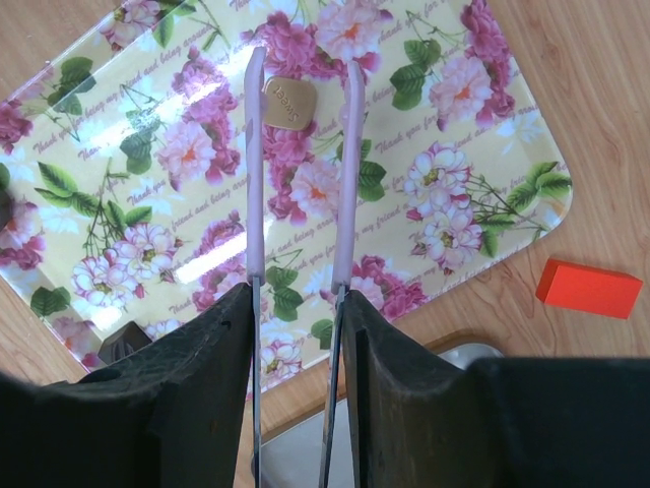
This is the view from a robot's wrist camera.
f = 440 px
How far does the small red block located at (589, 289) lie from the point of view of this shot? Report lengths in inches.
9.8 inches.
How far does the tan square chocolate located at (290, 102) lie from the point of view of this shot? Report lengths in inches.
8.9 inches.
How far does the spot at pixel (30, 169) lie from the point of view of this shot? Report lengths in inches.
9.5 inches.
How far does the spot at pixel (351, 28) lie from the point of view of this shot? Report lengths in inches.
8.6 inches.
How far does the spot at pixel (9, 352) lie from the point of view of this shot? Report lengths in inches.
11.1 inches.
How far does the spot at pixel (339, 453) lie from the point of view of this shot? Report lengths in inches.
11.6 inches.
